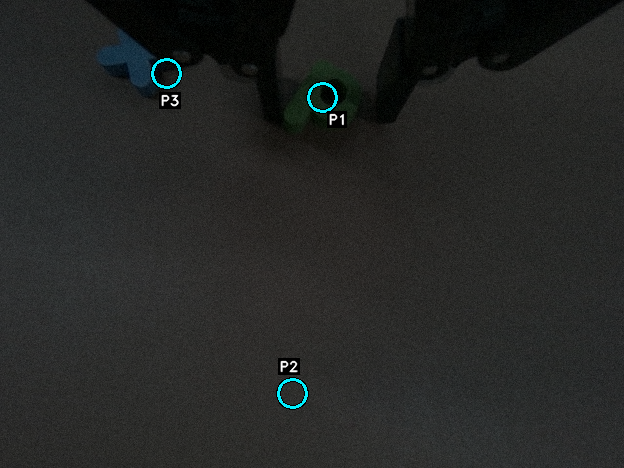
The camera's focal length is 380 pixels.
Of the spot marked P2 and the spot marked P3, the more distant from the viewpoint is the spot marked P3.
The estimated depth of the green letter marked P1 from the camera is 155 millimeters.
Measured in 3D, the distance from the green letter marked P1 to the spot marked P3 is 64 millimeters.
